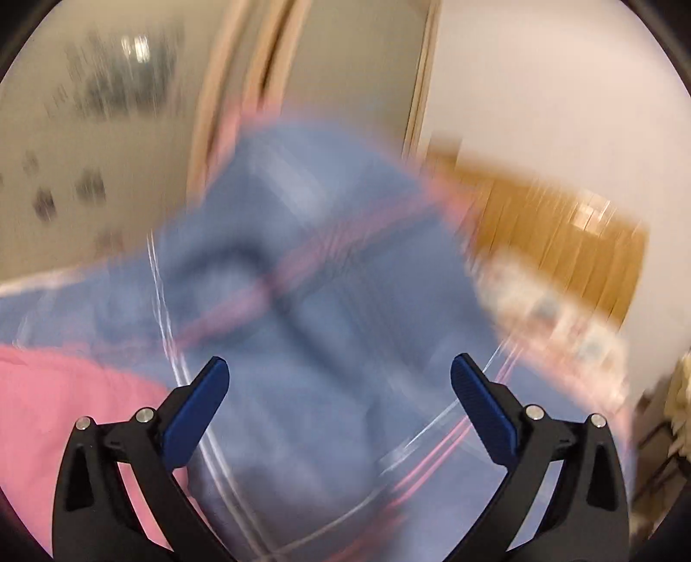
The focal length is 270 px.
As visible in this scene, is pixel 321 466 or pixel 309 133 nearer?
pixel 321 466

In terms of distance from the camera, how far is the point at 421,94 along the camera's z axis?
1094mm

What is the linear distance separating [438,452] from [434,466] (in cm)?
2.3

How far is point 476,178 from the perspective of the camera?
3.340 feet

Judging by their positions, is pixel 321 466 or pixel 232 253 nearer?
pixel 321 466

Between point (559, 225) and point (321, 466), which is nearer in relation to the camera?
point (321, 466)

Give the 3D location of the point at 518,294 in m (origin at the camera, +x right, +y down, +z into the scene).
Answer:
(0.554, 0.033, 0.700)

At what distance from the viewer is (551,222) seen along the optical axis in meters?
0.77

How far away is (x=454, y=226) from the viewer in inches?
17.04

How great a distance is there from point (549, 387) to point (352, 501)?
0.43 meters

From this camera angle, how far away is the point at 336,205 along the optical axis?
341 mm

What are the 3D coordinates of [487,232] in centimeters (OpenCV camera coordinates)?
(61.0, -21.3, 98.1)

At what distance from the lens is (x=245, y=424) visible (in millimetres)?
258

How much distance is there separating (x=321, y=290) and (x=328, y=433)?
177 mm

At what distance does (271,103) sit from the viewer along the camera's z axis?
690 millimetres

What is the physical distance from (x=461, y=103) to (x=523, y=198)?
580 millimetres

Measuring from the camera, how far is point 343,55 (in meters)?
0.75

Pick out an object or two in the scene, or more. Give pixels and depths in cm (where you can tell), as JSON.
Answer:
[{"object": "wooden headboard", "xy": [553, 234], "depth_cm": 76.3}, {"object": "pink cloth", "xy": [65, 398]}]
